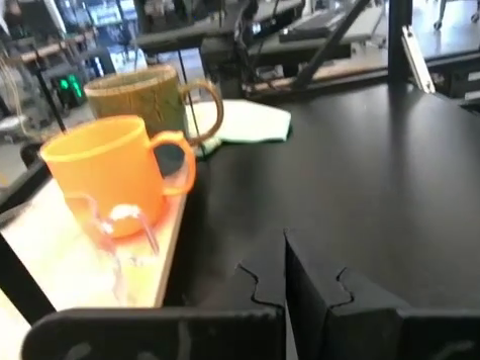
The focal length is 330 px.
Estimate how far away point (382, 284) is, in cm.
25.7
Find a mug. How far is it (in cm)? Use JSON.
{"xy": [144, 92], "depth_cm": 32.6}
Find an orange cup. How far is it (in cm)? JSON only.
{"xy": [99, 158], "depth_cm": 24.4}
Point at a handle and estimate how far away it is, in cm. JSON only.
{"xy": [200, 84], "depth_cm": 35.9}
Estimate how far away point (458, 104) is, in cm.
51.9
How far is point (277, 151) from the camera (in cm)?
49.2
